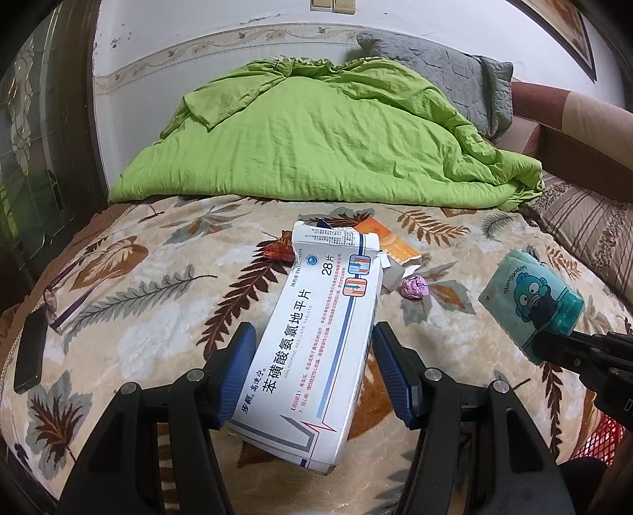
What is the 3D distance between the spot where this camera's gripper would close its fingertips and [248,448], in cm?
10.6

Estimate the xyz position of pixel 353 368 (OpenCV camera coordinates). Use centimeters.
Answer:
(1.7, 4.4, 9.6)

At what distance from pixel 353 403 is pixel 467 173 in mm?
683

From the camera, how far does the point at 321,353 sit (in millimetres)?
103

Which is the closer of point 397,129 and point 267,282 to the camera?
point 267,282

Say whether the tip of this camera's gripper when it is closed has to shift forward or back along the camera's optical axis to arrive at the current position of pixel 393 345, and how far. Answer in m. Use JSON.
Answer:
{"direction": "back", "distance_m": 0.036}

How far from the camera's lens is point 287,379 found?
0.316 ft

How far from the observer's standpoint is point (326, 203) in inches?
20.01

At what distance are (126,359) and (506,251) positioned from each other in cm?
60.3

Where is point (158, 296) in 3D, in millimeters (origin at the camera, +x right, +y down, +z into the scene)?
(-193, 41, 255)

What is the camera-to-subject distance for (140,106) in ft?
2.154

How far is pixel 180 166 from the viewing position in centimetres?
47.2

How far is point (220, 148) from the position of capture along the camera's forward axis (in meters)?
0.490

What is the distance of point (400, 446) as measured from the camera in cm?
13.1

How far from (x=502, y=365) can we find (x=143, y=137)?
4.135ft

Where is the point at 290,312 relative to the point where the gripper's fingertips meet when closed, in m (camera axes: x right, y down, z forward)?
(-0.012, -0.010, -0.010)

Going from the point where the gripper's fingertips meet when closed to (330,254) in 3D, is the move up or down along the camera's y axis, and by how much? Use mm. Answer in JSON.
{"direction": "up", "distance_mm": 40}

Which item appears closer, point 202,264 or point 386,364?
point 386,364

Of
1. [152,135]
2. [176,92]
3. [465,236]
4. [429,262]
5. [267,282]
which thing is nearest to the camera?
[267,282]

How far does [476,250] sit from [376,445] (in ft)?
1.092

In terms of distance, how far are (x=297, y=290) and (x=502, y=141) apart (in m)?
1.095

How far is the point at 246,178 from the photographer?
491 mm

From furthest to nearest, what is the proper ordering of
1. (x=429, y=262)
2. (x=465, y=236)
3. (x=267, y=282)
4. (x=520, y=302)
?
1. (x=465, y=236)
2. (x=429, y=262)
3. (x=267, y=282)
4. (x=520, y=302)

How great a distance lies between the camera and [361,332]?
10.7cm

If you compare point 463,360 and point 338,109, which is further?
point 338,109

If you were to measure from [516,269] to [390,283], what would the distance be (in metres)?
0.154

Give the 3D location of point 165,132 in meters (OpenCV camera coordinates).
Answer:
(-0.511, -0.453, 0.630)
